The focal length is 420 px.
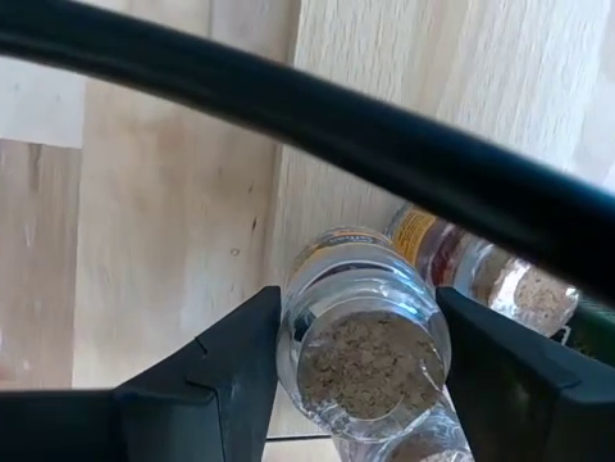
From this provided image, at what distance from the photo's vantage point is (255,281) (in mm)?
198

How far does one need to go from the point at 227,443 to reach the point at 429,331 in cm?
4.3

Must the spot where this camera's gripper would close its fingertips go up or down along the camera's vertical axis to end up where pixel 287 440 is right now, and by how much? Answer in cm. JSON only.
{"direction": "down", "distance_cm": 6.8}

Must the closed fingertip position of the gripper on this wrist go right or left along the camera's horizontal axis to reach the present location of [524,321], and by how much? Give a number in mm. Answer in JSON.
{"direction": "right", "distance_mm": 47}

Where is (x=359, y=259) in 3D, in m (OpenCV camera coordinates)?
(0.013, 0.007, 0.101)

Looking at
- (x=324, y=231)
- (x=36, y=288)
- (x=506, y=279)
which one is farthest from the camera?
(x=36, y=288)

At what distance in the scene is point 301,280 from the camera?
0.10 meters

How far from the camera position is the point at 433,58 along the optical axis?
0.491ft

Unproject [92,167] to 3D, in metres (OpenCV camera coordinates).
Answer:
(-0.088, -0.026, 0.173)

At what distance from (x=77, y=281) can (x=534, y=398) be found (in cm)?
17.9

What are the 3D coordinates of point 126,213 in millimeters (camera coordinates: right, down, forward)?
(-77, -7, 179)

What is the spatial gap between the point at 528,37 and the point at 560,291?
0.337 feet

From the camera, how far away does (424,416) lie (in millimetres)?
84

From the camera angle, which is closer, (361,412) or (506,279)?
(361,412)

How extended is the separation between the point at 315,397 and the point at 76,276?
140 millimetres

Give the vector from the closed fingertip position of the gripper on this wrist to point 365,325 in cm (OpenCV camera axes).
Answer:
(-0.3, -0.1, -2.7)

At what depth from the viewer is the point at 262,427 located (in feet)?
0.28

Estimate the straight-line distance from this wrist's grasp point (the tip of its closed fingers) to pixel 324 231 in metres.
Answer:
0.05

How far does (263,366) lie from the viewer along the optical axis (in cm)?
8.3

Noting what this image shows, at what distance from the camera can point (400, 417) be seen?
0.276ft

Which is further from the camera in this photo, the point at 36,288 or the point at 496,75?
the point at 36,288

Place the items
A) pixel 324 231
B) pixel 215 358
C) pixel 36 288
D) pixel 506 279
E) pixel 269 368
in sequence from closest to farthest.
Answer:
pixel 215 358 < pixel 269 368 < pixel 506 279 < pixel 324 231 < pixel 36 288

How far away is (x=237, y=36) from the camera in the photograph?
17.5 cm

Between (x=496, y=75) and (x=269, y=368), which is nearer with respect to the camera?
(x=269, y=368)

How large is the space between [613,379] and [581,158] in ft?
0.48

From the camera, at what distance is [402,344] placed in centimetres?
8.2
